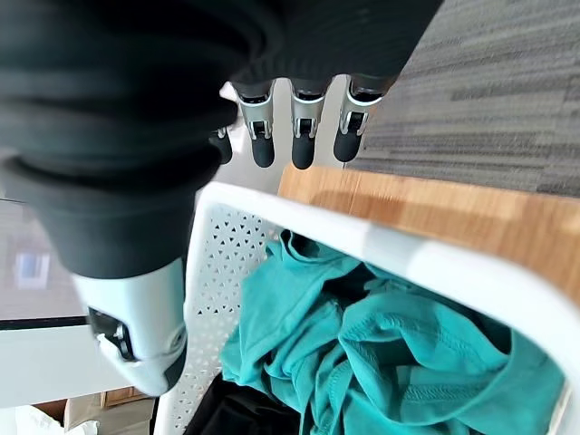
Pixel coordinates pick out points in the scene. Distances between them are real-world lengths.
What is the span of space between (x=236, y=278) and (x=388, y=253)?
0.591 ft

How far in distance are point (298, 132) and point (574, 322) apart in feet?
0.44

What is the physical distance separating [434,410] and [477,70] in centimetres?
69.8

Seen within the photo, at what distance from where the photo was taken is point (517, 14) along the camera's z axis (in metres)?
0.52

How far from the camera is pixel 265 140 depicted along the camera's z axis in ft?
0.52

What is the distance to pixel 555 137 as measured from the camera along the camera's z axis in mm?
472

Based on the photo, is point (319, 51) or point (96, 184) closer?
point (96, 184)

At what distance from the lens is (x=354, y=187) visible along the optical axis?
0.959ft

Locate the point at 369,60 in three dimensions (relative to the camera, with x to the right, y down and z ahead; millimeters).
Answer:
(26, -47, 79)

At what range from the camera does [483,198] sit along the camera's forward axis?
18.8 cm

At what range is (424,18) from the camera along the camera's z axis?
6.7 centimetres

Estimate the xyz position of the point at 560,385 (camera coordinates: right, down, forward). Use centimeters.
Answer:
(9.9, 5.4, 9.7)

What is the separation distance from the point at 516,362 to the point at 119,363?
0.430ft

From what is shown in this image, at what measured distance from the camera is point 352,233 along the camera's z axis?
4.25 inches

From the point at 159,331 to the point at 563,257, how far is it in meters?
0.20

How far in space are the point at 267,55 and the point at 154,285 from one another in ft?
0.20

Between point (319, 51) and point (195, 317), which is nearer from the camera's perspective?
point (319, 51)

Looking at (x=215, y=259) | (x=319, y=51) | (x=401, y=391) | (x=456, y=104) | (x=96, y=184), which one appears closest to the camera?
(x=96, y=184)

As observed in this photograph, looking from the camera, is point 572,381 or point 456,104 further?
point 456,104

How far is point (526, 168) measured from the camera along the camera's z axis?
50.1 centimetres

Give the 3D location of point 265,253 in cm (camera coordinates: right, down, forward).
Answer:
(-1.0, 2.0, 25.8)

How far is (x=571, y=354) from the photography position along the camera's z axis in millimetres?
64

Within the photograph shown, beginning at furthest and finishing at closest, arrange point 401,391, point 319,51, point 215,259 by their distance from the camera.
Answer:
point 215,259 > point 401,391 > point 319,51
